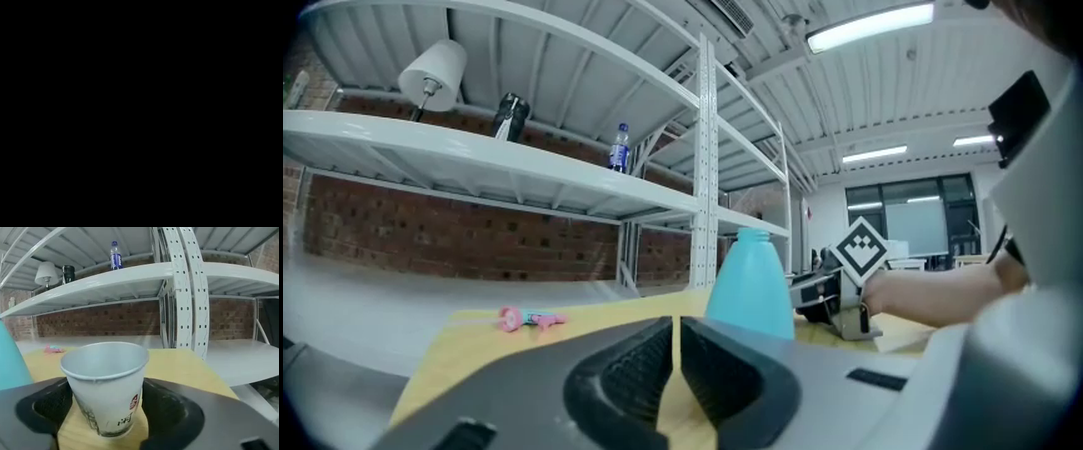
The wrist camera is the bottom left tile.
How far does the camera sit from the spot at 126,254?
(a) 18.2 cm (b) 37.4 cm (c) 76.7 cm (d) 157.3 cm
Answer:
(c) 76.7 cm
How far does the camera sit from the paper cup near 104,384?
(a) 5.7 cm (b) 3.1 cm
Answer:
(a) 5.7 cm
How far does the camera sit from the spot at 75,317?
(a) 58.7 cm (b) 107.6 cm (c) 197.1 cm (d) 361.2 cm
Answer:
(b) 107.6 cm
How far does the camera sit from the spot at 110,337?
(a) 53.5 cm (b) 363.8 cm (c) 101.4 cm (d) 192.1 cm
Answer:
(c) 101.4 cm
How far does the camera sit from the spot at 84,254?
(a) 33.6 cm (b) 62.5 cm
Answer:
(b) 62.5 cm
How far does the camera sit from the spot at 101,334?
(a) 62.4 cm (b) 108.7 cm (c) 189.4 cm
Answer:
(b) 108.7 cm
